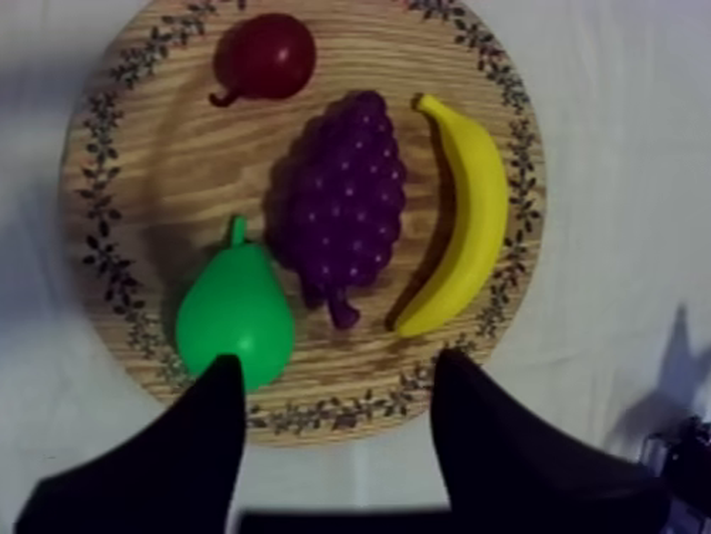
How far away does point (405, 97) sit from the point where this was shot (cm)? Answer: 35.6
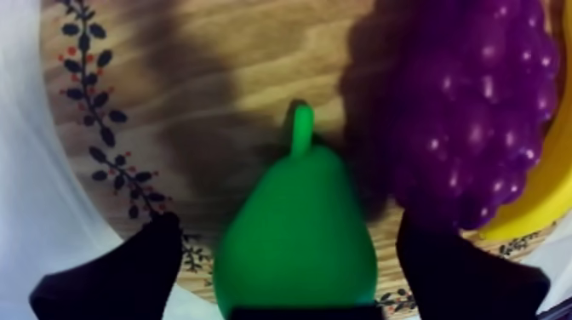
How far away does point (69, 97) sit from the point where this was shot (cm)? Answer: 11.0
